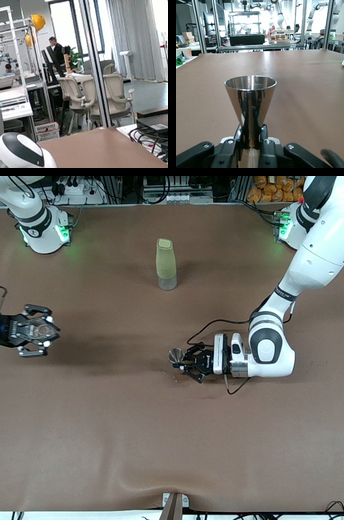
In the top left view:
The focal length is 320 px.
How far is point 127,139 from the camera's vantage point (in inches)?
55.53

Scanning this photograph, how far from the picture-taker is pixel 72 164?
120.4cm

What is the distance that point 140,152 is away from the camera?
47.95 inches

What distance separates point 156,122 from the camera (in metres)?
1.45

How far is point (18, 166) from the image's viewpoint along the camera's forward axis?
638 mm

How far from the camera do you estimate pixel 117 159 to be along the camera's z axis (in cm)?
118.6

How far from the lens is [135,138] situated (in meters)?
1.38
